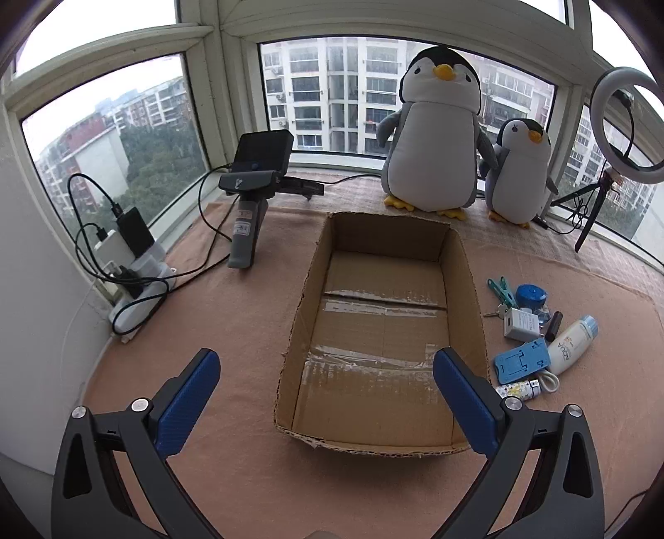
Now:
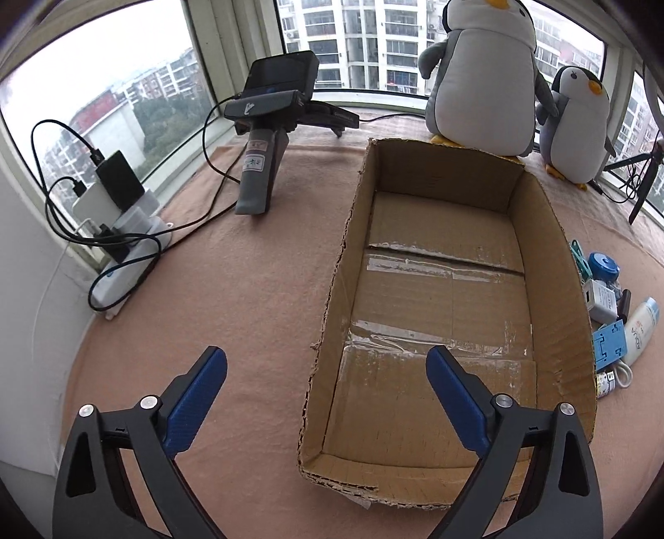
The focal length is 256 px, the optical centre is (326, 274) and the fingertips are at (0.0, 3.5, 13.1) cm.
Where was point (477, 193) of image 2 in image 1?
[412, 248]
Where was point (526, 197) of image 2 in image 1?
[451, 249]
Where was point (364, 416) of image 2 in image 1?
[319, 407]
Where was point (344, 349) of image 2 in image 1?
[305, 363]
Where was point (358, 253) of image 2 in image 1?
[316, 298]
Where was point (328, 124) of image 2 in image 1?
[299, 193]
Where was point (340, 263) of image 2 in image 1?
[300, 307]
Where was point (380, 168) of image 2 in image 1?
[335, 234]
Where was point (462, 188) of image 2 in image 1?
[400, 246]
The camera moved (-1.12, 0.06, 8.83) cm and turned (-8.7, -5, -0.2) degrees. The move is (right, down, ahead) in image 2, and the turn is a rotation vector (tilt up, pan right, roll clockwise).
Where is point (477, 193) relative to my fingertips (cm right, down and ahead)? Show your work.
In image 1: (412, 248)
Lens distortion: too large to triangulate
Depth ≈ 21.8 cm
Right of the camera ≈ 15.4 cm
Down from the camera ≈ -8.3 cm
Offset = (right, down, depth) - fingertips = (15.4, -8.3, 21.8) - (0.0, 3.5, 13.1) = (15.4, -11.8, 8.7) cm
Between the fingers? no
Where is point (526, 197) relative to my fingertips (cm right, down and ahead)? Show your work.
In image 1: (451, 249)
Lens distortion: too large to triangulate
Depth ≈ 18.2 cm
Right of the camera ≈ 19.3 cm
Down from the camera ≈ -7.4 cm
Offset = (right, down, depth) - fingertips = (19.3, -7.4, 18.2) - (0.0, 3.5, 13.1) = (19.3, -10.9, 5.1) cm
Between the fingers? no
